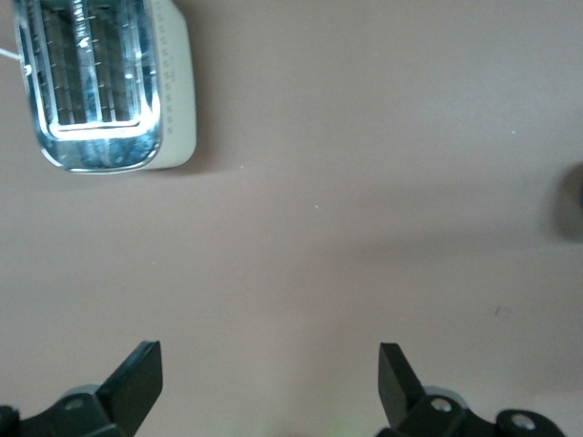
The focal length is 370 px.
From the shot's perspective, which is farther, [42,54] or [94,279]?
[94,279]

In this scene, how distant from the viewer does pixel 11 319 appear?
0.665 metres

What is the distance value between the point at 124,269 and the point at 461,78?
0.646 m

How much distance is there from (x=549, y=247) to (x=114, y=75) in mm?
719

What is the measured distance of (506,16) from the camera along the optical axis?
0.569 meters

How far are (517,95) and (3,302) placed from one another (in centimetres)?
95.0

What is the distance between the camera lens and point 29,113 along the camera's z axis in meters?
0.605

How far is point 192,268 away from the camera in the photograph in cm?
64.4

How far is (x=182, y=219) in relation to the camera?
0.630 meters

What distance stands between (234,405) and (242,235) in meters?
0.331

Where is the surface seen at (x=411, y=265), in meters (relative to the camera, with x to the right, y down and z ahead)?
(0.208, 0.082, 0.637)

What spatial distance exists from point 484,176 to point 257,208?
15.02 inches

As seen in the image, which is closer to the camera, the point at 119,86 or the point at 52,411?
the point at 52,411

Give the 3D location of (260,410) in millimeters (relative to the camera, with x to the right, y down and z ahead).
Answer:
(-58, 363, 689)

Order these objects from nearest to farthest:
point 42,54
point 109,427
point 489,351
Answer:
point 109,427 → point 42,54 → point 489,351

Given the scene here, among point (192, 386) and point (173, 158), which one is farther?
point (192, 386)

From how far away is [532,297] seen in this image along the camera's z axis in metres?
0.644

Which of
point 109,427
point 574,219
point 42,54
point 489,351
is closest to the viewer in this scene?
point 109,427

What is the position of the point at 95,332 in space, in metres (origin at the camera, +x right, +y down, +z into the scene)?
(-0.357, 0.208, 0.667)

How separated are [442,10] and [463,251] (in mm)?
386

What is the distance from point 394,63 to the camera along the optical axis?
0.583m

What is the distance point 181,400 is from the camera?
68.7cm

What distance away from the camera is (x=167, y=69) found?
0.459m
